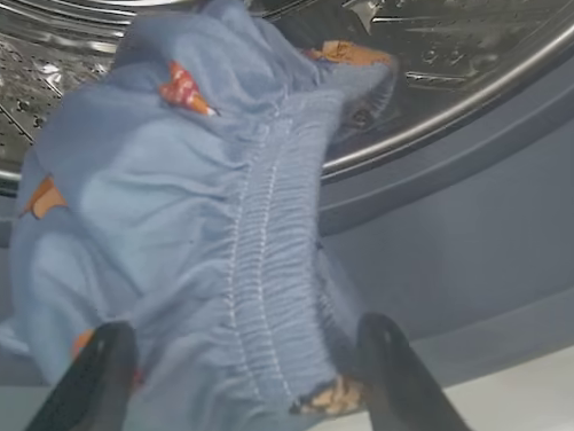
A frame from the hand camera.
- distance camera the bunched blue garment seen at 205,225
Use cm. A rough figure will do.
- Roughly 11 centimetres.
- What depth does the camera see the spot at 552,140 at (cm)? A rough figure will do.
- Somewhere near 16 centimetres.
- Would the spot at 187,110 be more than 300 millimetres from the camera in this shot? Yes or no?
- No.
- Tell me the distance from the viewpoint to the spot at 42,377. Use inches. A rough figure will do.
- It's 5 inches away.
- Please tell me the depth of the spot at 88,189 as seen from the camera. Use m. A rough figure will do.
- I'd say 0.11 metres.
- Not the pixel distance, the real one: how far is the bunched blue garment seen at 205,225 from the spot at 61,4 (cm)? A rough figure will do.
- Straight line: 37 centimetres.
